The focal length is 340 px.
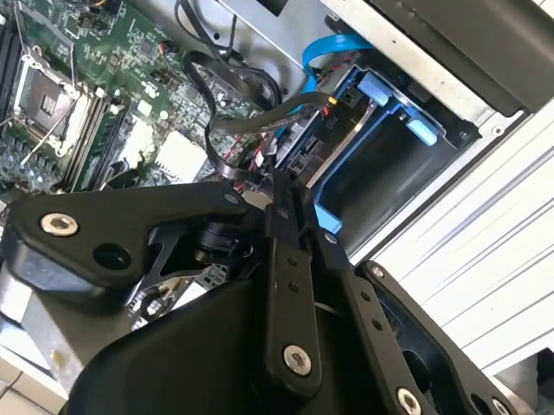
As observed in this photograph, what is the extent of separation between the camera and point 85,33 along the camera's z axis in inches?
13.08

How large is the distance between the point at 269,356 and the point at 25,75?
434 mm

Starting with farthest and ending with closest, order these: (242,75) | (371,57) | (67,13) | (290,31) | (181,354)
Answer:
(67,13), (242,75), (290,31), (371,57), (181,354)

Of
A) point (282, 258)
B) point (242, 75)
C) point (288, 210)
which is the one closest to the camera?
point (282, 258)

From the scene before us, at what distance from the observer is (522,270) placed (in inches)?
13.55

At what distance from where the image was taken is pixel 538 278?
344mm

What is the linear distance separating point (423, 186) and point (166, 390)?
0.522 ft

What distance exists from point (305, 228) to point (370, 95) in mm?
81

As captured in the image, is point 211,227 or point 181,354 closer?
point 181,354

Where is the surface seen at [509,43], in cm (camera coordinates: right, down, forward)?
(9.5, -6.6, 13.8)

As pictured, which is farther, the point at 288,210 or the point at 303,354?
the point at 288,210

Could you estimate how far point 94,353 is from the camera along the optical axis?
0.063m

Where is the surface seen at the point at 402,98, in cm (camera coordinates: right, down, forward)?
(6.4, -5.4, 17.2)

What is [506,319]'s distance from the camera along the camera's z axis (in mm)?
373

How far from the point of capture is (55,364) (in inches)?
2.54

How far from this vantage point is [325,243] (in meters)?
0.120

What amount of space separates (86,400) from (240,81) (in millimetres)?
295

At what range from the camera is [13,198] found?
0.428 meters

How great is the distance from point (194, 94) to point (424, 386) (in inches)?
12.12

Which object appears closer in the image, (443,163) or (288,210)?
(288,210)

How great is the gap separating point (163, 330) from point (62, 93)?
387 millimetres

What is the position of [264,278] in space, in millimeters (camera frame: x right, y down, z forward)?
(-3, 18, 86)

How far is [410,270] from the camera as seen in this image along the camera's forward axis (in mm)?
380
